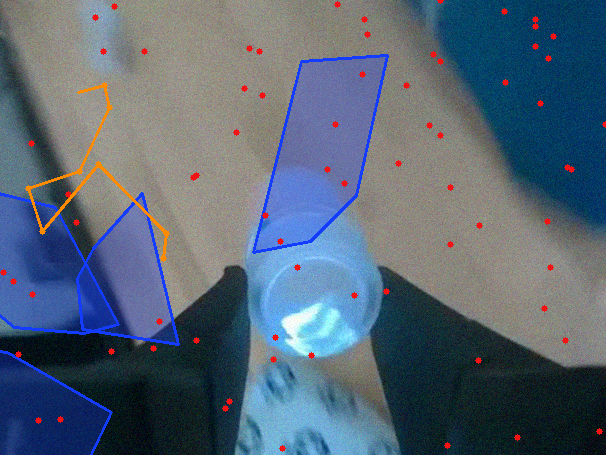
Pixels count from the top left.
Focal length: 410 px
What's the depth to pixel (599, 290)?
27.5 cm
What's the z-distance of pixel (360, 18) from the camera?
33.3 cm
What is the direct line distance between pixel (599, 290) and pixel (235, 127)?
28.9 cm
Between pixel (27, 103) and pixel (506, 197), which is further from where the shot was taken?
pixel (27, 103)
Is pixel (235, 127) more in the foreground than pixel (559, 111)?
no
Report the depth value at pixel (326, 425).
26.5 cm
